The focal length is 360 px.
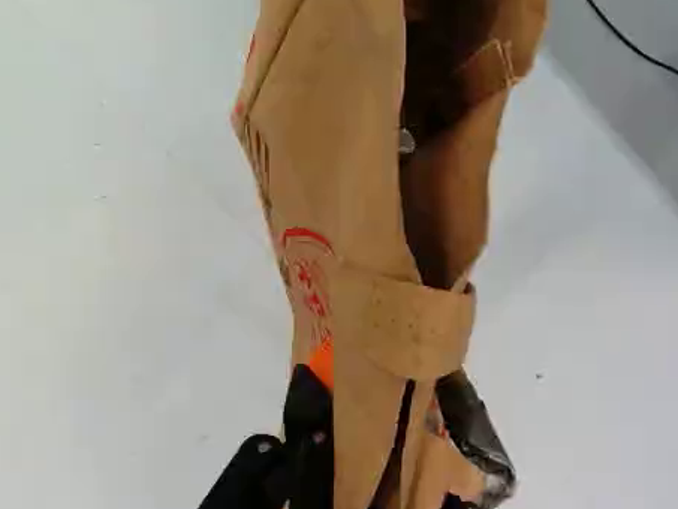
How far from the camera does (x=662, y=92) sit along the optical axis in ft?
2.166

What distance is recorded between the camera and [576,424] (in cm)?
66.0

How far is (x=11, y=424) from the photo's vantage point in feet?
2.244

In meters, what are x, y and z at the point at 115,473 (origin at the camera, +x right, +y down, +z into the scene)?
(-0.452, 0.442, 0.679)

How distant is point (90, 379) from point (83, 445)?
0.460 ft

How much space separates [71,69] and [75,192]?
8.54 inches

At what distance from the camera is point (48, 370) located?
0.683 metres

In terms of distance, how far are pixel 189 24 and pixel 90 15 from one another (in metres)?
0.180

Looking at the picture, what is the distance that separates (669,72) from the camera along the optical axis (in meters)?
0.660

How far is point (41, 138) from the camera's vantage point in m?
0.684

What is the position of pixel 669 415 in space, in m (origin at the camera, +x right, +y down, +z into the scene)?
(0.659, 0.318, 0.656)

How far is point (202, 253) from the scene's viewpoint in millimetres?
677

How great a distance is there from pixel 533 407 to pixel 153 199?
0.826 metres

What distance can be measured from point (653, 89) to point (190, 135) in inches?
33.09

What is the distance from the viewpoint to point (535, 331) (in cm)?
66.3

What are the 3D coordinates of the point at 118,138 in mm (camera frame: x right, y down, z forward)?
(-399, -208, 681)

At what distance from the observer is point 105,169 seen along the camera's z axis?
26.82 inches

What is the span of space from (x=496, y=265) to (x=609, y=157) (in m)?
0.281
